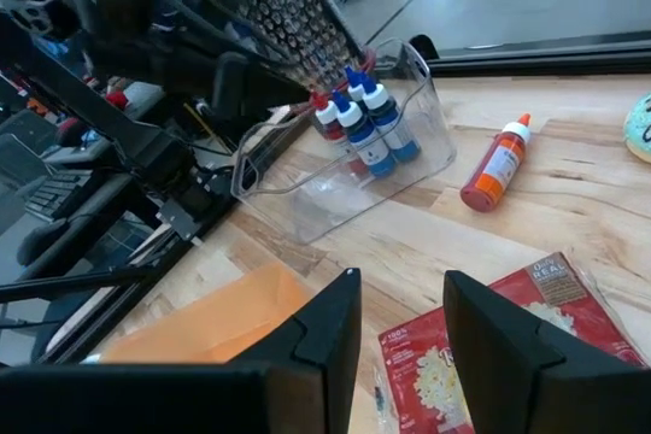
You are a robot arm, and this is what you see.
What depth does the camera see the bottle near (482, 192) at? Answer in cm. Its depth is about 36 cm.
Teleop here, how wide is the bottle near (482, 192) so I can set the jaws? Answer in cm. That'd be about 3 cm.
